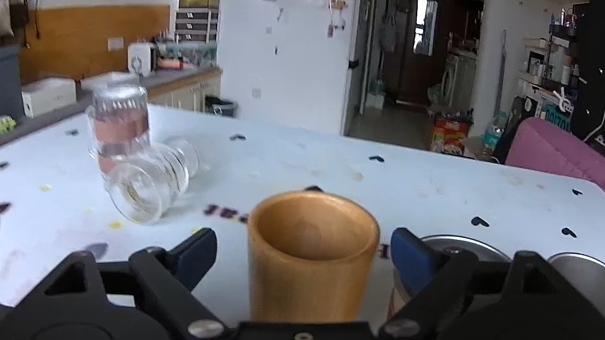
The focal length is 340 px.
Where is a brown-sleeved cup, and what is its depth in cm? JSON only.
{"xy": [313, 245], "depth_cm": 19.5}
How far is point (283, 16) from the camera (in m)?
2.383
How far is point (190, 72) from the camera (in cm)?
227.7
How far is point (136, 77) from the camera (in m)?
1.873
